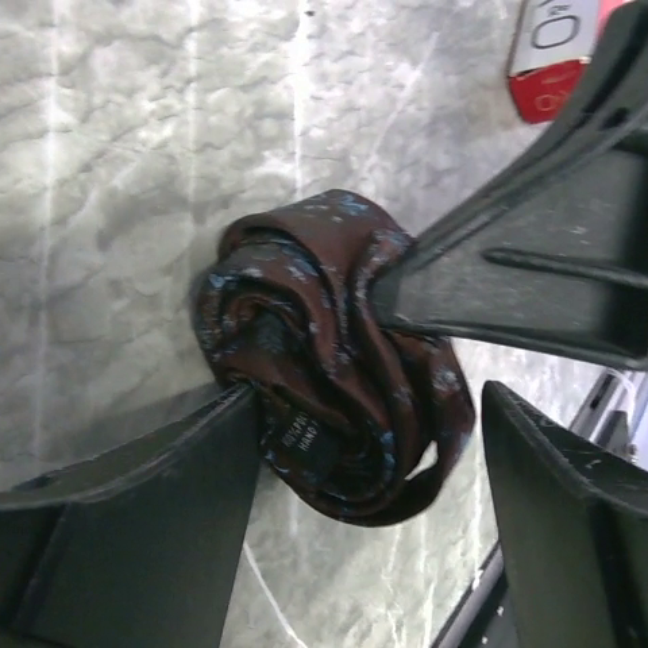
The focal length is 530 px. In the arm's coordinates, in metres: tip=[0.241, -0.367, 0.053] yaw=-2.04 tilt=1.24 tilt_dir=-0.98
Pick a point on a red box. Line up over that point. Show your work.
Red box: pixel (559, 33)
Where the gripper would land: (372, 390)
Error right in the image ≈ 0.161 m
Error up in the image ≈ 0.197 m
Image right, in the arm's axes = (cos(yaw), sin(yaw)) = (cos(-2.04), sin(-2.04)) = (-0.452, -0.892)
Image up, in the arm's axes = (-sin(yaw), cos(yaw)) = (0.892, -0.452)
Move = error right × image right + error up × image up = 0.161 × (-0.452, -0.892) + 0.197 × (0.892, -0.452) = (0.103, -0.233) m
New position = tip + move = (0.241, -0.367) + (0.103, -0.233) = (0.344, -0.600) m
Length of the move = √(0.103² + (-0.233)²) = 0.255 m
Lined up before moving (within 0.02 m)? 0.255 ≥ 0.02, so no
